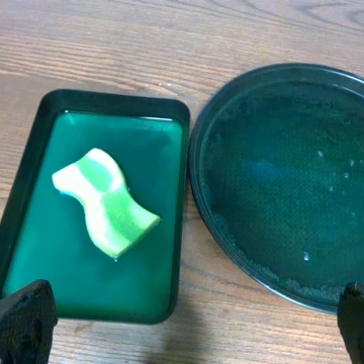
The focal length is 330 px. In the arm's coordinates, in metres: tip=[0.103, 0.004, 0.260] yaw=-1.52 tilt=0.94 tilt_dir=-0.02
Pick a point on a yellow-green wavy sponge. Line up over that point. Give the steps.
Yellow-green wavy sponge: at (106, 202)
Going straight down, the gripper lands at: (170, 338)
Offset right in the picture: about -0.078 m
Offset up in the picture: about 0.133 m
Picture right, in the arm's axes = (cos(yaw), sin(yaw)) = (cos(-1.52), sin(-1.52)) = (0.051, -0.999)
Picture up, in the arm's axes = (-sin(yaw), cos(yaw)) = (0.999, 0.051)
Move = offset right * picture right + offset up * picture up = -0.078 * (0.051, -0.999) + 0.133 * (0.999, 0.051) = (0.129, 0.085) m
Goal = tip + move = (0.103, 0.004) + (0.129, 0.085) = (0.232, 0.089) m
Distance to move = sqrt(0.129^2 + 0.085^2) = 0.154 m
Lined up before moving (within 0.02 m)? 0.154 >= 0.02, so no
